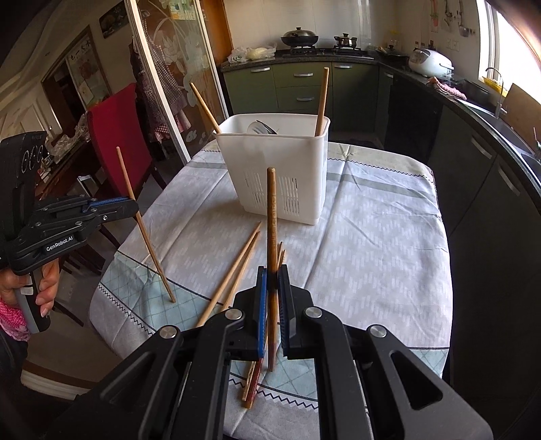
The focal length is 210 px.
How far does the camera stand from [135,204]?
0.183 m

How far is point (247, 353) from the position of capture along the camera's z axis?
0.066m

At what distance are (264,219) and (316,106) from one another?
1.587m

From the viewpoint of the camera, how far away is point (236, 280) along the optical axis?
0.281 metres

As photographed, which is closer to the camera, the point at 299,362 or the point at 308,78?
the point at 299,362

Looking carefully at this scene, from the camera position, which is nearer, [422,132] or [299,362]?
[299,362]

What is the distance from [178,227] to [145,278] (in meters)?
0.116

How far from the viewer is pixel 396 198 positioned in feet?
1.086

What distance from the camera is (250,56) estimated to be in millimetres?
1362

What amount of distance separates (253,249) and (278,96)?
5.267 ft

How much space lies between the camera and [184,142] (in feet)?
3.234

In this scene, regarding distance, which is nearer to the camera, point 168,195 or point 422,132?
point 168,195

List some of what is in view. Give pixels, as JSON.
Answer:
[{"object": "darker chopstick", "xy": [271, 217]}]

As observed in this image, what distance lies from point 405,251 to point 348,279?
0.107 m

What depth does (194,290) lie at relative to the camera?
11.23 inches

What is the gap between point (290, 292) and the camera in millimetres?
94

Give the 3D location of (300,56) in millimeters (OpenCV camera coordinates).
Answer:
(251, -1324, 1242)

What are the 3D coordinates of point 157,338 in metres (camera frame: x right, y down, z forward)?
(-0.041, 0.042, 0.061)
